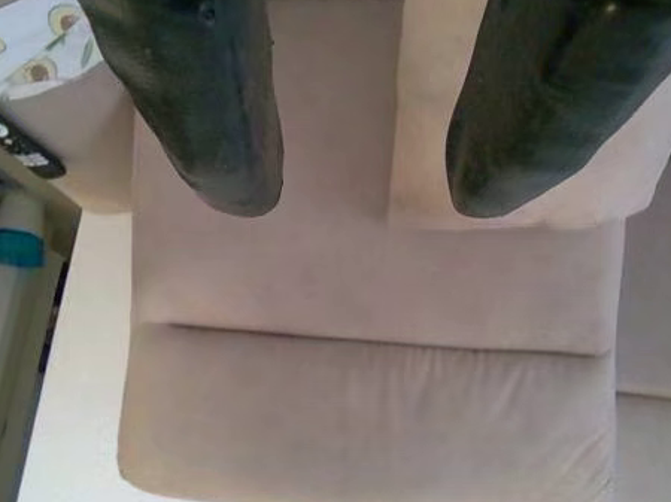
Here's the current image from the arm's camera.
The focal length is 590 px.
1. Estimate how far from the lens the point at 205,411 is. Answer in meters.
The depth is 0.710m.
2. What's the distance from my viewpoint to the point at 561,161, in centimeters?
Close to 7.7cm.
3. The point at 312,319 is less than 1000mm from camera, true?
Yes
